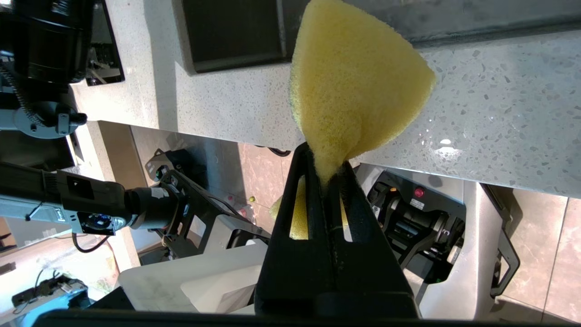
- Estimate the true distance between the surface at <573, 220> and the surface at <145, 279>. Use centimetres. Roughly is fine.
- 115 centimetres
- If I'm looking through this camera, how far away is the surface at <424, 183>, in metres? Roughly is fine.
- 0.89 metres
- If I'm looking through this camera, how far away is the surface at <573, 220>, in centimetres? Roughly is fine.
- 86 centimetres
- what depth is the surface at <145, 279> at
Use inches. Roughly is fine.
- 12 inches
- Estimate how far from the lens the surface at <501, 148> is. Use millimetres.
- 204 millimetres
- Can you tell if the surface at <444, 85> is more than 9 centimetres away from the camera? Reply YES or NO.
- YES
